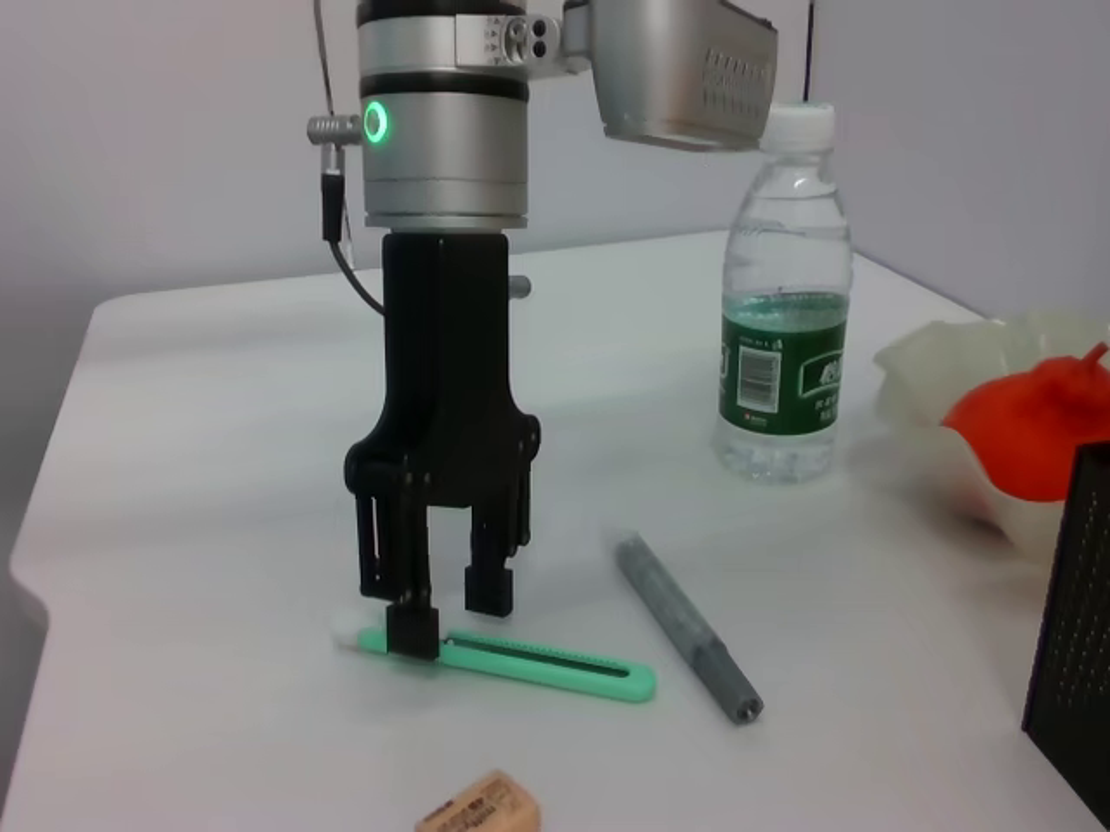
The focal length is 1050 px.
The estimated width of the bottle at column 788, row 259 is 57 millimetres.
The length of the bottle at column 788, row 259 is about 181 millimetres.
Along the camera's viewing axis, the tan eraser at column 495, row 805 is 326 millimetres out.
Going straight from the bottle at column 788, row 259 to the tan eraser at column 495, row 805 covers 280 millimetres.
